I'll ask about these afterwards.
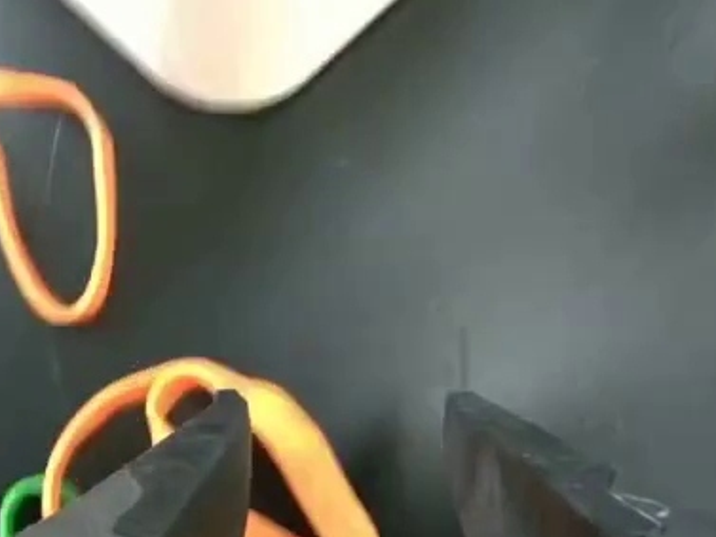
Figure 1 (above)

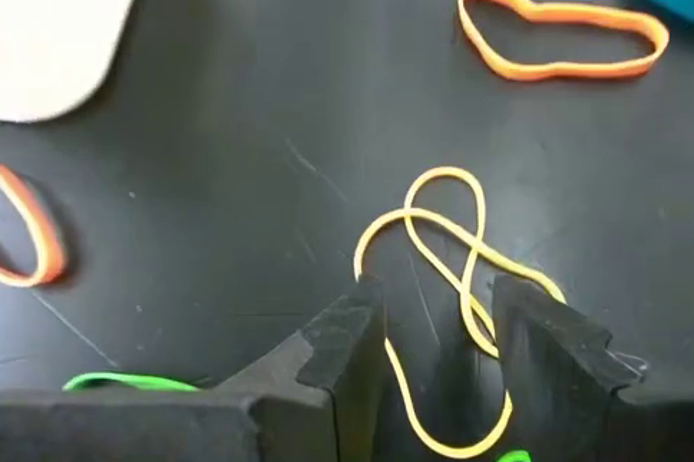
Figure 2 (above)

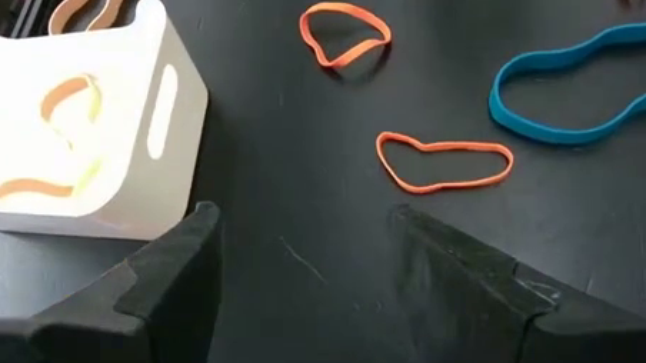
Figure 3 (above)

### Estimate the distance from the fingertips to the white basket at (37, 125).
31.7 cm

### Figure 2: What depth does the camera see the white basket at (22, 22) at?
16.4 cm

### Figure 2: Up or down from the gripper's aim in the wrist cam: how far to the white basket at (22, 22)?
Up: 6.3 cm

